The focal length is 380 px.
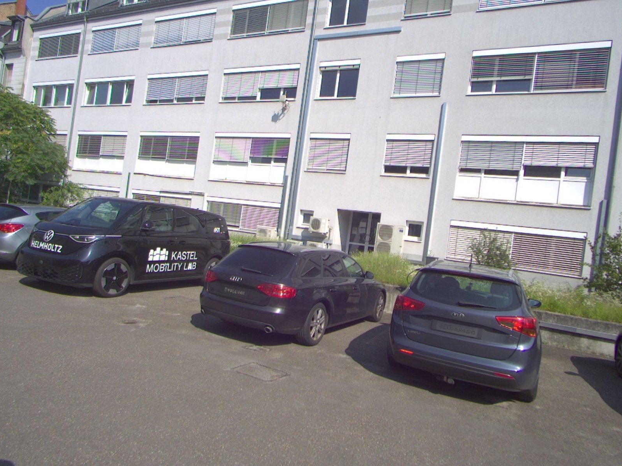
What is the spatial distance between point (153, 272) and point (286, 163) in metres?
13.3

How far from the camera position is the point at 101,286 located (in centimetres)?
704

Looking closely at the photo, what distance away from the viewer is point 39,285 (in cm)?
752

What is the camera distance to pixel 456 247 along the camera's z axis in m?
14.0

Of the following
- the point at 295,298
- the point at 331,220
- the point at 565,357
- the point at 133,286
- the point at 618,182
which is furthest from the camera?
the point at 331,220

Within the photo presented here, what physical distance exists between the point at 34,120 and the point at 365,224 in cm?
1918

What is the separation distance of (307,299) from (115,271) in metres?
4.02

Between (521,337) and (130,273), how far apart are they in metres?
6.79

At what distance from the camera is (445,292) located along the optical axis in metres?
4.40

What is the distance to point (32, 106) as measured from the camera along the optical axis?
2216 centimetres

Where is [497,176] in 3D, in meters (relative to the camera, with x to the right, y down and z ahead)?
(8.24, -2.39, 16.73)

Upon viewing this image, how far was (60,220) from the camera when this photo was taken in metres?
7.67

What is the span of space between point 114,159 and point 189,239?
53.5ft

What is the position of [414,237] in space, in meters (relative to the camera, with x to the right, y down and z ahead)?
(4.01, 0.17, 14.77)

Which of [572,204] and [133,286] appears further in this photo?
[572,204]

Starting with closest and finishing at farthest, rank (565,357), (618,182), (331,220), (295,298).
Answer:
1. (295,298)
2. (565,357)
3. (618,182)
4. (331,220)

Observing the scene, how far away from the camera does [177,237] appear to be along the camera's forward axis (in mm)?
8580

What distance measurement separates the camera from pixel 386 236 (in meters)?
14.7

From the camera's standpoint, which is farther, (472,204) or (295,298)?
(472,204)

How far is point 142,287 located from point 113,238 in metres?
1.88

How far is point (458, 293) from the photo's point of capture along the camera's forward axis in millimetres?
4285

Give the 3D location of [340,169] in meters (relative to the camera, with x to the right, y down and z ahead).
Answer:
(1.26, -2.57, 16.20)

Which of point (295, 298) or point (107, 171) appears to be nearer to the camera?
point (295, 298)
